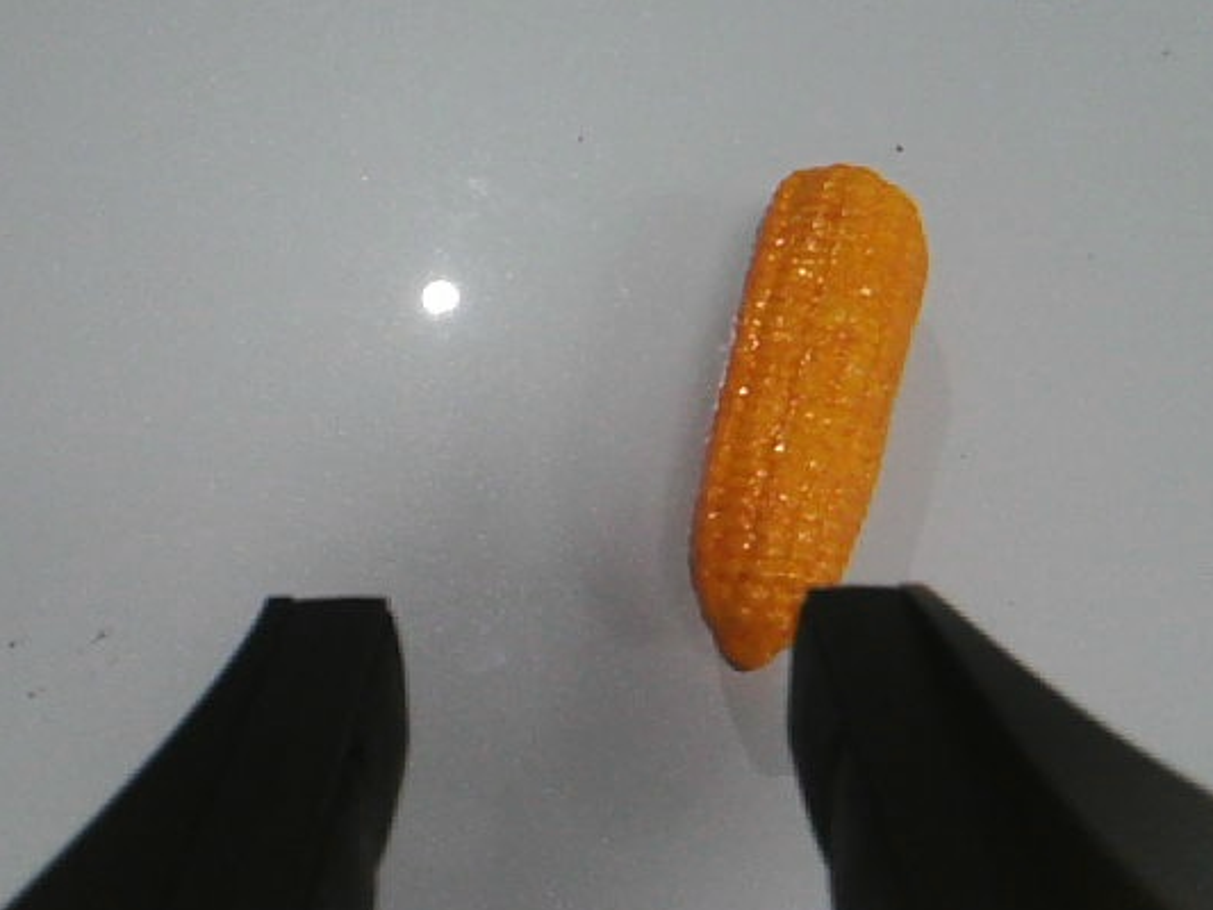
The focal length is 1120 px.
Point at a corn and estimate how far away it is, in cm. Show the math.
Pixel: (838, 271)
Opposite edges: (742, 668), (863, 169)
Apparent size = sqrt((863 - 742)^2 + (668 - 169)^2) = 513 px
Real size ≈ 13.2 cm
Depth = focal length * real size / apparent size = 1120 * 13.2 / 513 = 28.8 cm
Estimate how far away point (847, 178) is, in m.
0.294
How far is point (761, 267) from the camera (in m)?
0.288
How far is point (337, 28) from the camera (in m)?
0.386
